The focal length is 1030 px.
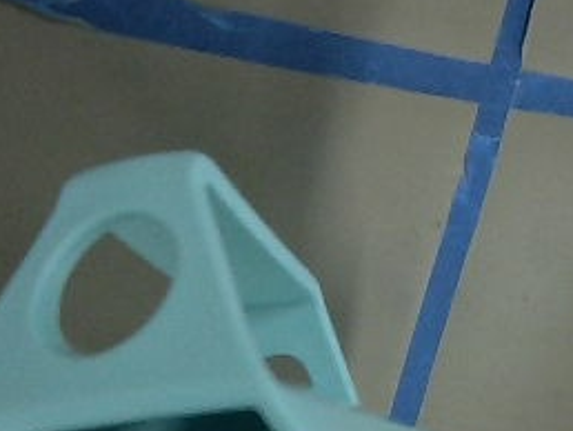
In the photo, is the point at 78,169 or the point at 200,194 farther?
the point at 78,169

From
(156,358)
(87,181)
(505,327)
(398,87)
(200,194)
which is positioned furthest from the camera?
(505,327)

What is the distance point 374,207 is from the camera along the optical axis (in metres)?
0.263

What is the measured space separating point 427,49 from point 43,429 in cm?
14.7

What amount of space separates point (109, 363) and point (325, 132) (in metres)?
0.119

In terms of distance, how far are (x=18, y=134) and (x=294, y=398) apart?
0.102 m

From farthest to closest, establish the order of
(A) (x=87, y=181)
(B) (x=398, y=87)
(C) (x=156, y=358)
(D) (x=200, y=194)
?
(B) (x=398, y=87) → (A) (x=87, y=181) → (D) (x=200, y=194) → (C) (x=156, y=358)

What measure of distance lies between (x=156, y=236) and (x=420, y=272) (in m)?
0.128

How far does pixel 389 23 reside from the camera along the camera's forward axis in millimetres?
247

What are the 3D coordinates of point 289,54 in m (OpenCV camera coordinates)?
(0.001, -0.037, 0.239)

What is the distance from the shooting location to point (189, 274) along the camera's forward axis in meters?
0.149

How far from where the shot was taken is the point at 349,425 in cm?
15.5

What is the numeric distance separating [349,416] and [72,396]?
0.042 metres

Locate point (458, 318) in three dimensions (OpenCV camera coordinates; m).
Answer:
(0.049, 0.029, 0.289)

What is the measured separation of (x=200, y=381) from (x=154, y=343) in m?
0.011

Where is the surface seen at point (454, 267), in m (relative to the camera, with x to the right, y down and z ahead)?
(0.046, 0.014, 0.282)

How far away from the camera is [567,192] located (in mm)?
291

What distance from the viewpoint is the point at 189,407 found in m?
0.138

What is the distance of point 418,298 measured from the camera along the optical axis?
0.917 ft

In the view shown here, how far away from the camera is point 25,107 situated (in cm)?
21.6

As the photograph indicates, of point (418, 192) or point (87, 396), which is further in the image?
point (418, 192)

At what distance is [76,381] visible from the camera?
14.3 centimetres
